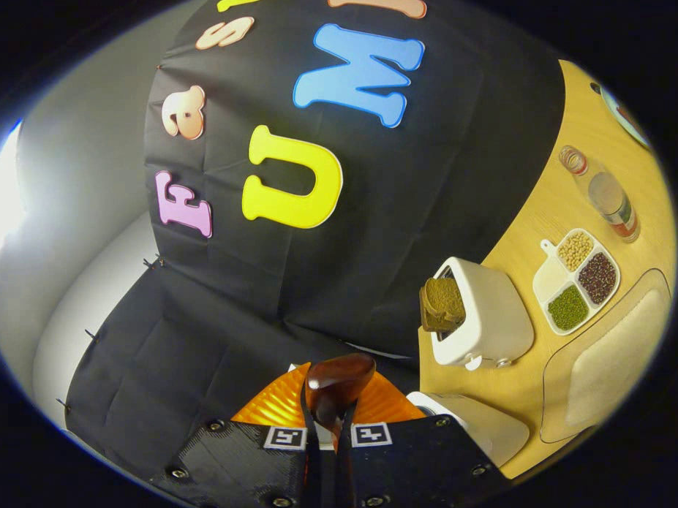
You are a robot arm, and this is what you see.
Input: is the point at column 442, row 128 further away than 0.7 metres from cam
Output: no
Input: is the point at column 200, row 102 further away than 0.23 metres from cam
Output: yes
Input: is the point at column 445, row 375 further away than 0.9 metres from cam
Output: no
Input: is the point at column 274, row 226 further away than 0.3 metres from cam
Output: yes
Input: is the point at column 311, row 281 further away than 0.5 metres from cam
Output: yes
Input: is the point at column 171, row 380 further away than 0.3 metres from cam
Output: yes
